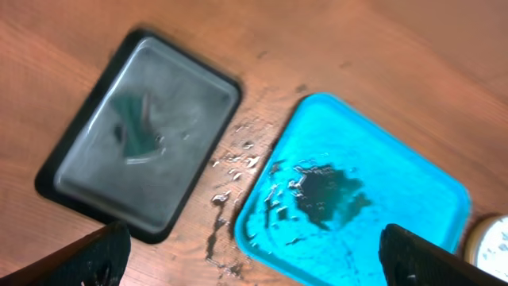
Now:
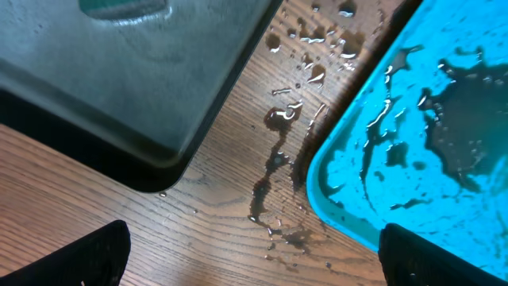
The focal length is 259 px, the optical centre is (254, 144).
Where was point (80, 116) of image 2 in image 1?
[113, 207]
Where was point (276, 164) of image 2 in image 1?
[219, 225]
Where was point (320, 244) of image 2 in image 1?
[249, 271]
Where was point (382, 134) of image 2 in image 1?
[273, 204]
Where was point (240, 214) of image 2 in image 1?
[201, 257]
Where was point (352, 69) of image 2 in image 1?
[252, 173]
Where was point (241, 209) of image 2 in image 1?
[201, 253]
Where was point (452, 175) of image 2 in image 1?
[313, 223]
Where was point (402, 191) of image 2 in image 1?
[290, 234]
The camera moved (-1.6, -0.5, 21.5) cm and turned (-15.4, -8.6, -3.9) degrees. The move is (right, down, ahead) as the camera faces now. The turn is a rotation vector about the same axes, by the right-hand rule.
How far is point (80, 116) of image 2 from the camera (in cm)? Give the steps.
In image 1: (113, 207)
Lens distortion: small
Without the rotation = (113, 207) rotated by (15.4, 8.6, 3.9) degrees = (161, 127)
Parallax in x = 161 − 80 = 81 px
Pixels from centre = 161 − 254 = -93 px
Depth = (focal length × move right − pixels from centre × move ahead) / parallax = (259 × (-1.6) − (-93) × 21.5) / 81 = (-414.4 − (-1999.5)) / 81 = 1585.1 / 81 = 19.6 cm
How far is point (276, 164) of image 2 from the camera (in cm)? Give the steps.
In image 1: (219, 225)
Lens distortion: small
Without the rotation = (219, 225) rotated by (15.4, 8.6, 3.9) degrees = (256, 151)
Parallax in x = 256 − 276 = -20 px
Pixels from centre = 256 − 254 = 2 px
Depth = (focal length × move right − pixels from centre × move ahead) / parallax = (259 × (-1.6) − 2 × 21.5) / (-20) = (-414.4 − 43) / (-20) = -457.4 / (-20) = 22.9 cm
